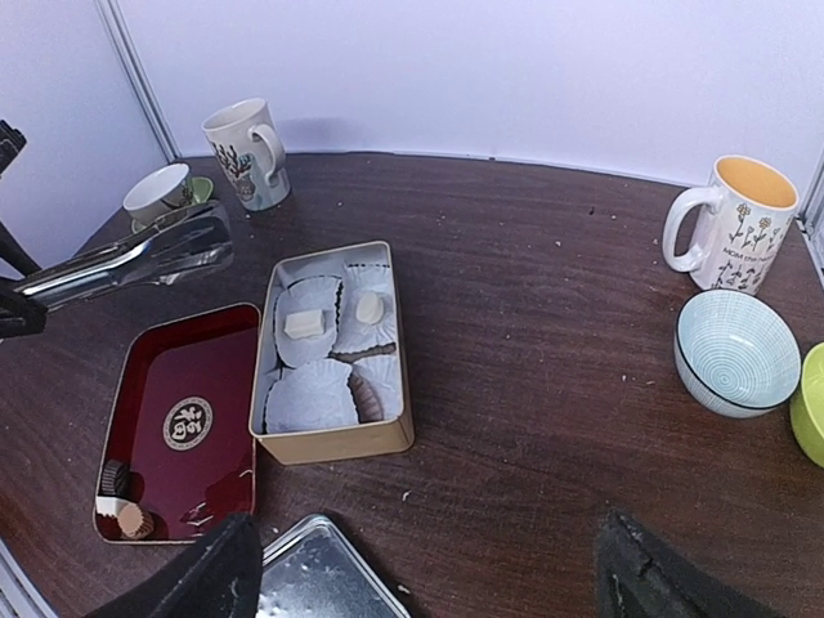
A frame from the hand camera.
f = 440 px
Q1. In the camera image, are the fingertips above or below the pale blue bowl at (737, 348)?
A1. Below

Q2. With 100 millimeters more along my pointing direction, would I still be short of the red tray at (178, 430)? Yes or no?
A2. Yes

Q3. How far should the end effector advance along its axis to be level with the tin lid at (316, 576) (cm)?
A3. About 9.7 centimeters

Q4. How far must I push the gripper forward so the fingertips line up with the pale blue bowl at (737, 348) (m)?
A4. About 0.199 meters

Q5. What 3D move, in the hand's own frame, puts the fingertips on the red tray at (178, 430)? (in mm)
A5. 223 millimeters left, 157 millimeters down, 210 millimeters forward

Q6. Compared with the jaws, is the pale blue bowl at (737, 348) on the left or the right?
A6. Right

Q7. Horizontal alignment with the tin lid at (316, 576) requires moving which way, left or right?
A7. Left

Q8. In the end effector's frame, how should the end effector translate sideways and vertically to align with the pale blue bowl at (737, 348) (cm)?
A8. 26.6 centimeters right, 6.6 centimeters down

